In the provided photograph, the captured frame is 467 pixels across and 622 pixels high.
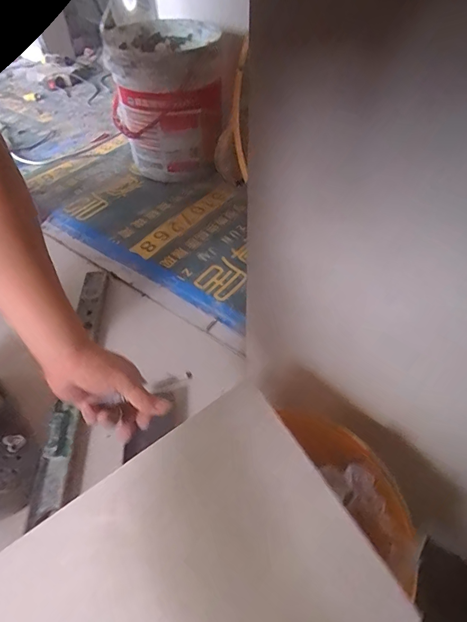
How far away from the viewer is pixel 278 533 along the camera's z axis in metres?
0.337

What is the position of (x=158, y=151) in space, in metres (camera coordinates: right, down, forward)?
(-0.213, -0.450, 1.119)

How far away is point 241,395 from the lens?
392mm

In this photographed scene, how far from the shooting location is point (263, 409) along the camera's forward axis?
1.265 ft

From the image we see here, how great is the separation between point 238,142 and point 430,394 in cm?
78.0

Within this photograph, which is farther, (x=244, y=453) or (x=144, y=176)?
(x=144, y=176)

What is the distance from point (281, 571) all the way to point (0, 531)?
517mm

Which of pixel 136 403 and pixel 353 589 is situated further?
pixel 136 403

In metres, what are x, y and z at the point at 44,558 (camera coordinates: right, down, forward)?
(-0.172, 0.226, 0.362)

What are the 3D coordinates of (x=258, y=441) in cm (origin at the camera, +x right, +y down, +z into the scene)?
(2.4, 12.2, 37.2)

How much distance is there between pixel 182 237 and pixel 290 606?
0.849 metres

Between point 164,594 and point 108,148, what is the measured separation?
1.314m

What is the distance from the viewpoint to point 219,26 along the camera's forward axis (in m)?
0.998

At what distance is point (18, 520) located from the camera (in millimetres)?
627

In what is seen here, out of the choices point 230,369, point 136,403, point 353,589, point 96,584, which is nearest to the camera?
point 353,589

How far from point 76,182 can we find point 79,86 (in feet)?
2.232

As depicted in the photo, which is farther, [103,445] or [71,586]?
[103,445]

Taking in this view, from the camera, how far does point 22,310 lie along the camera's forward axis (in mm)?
402

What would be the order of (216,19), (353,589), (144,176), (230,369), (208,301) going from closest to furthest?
(353,589), (230,369), (208,301), (216,19), (144,176)

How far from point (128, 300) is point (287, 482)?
637 mm

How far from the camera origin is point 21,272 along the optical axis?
15.42 inches

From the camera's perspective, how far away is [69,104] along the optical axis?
1.571 m

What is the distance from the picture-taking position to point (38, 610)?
347 millimetres
